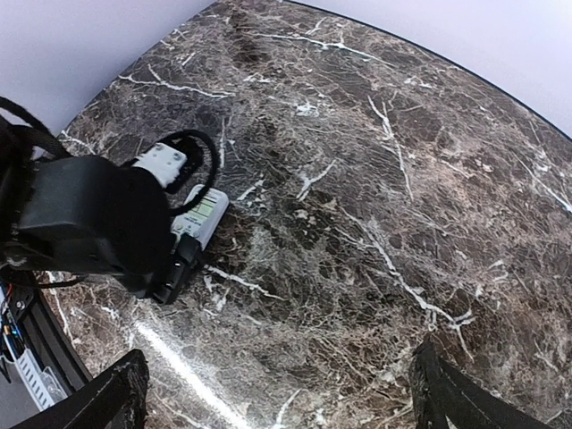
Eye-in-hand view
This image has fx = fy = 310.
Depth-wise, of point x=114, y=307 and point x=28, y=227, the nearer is point x=28, y=227.
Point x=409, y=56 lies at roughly 17.0 inches from the camera.
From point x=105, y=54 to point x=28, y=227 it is 22.6 inches.
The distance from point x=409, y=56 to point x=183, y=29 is 18.2 inches.
